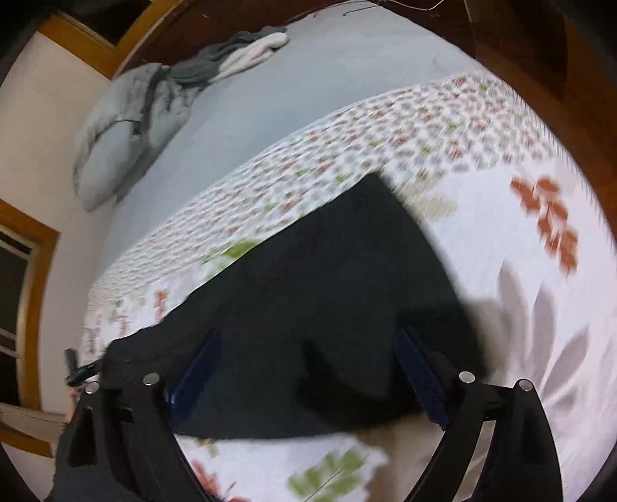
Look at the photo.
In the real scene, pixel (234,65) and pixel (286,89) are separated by 0.548 meters, point to point.
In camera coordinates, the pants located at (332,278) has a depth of 0.211 meters.
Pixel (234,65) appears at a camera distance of 0.679 meters.
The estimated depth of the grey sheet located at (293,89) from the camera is 0.404 meters.
